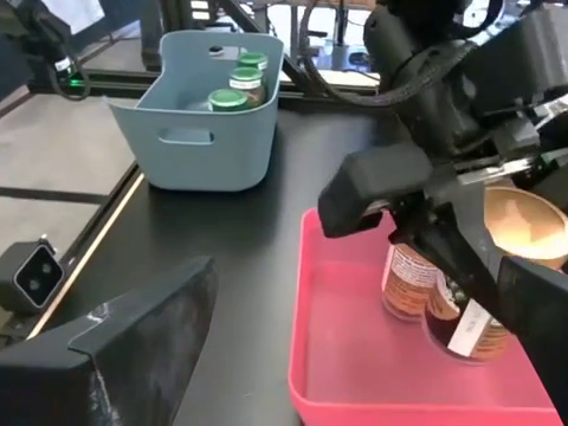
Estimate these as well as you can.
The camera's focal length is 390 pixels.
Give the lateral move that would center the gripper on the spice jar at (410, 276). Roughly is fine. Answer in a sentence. I'd say 0.05 meters to the right.
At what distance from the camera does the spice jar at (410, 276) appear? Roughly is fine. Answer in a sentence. The camera is 0.31 meters from the spice jar at (410, 276).
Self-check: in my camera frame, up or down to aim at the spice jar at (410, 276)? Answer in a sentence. That's a move down.
